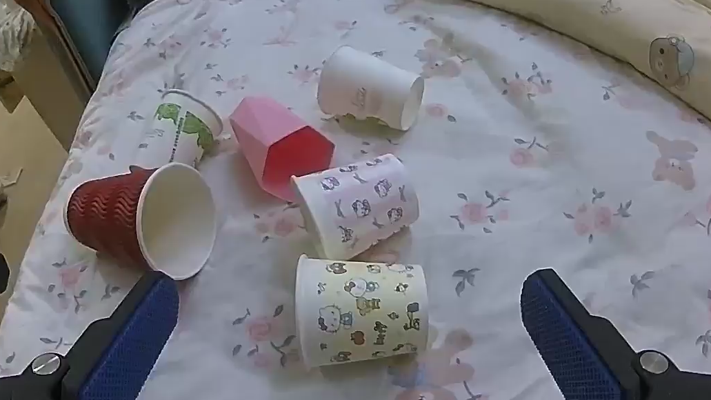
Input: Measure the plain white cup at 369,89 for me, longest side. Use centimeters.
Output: 9.4 cm
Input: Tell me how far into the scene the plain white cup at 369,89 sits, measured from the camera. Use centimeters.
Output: 36.6 cm
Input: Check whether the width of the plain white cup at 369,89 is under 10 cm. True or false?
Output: True
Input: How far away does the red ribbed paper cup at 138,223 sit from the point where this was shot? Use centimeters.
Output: 25.7 cm
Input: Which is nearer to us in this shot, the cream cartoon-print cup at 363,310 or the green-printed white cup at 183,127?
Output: The cream cartoon-print cup
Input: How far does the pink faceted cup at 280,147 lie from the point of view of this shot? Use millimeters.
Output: 320 mm
